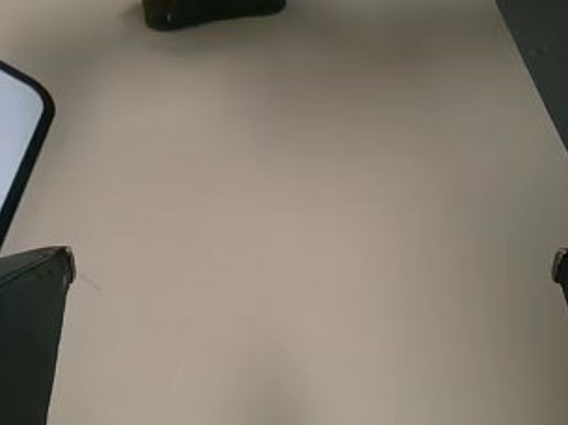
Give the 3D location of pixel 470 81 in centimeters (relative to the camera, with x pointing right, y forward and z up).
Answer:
(8.4, 33.4, 5.9)

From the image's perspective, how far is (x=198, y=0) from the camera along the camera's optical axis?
35.0 cm

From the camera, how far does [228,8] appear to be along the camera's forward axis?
1.175 ft

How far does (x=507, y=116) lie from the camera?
1.038 feet

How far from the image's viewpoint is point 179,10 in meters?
0.352

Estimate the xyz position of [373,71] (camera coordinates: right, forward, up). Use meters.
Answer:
(0.041, 0.341, 0.065)

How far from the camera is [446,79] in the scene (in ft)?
1.101

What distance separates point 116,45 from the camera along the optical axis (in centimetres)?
36.3

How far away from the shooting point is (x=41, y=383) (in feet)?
0.292

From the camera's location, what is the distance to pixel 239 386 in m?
0.228

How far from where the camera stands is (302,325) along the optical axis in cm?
24.5

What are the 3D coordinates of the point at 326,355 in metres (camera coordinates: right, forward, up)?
(0.014, 0.236, -0.046)
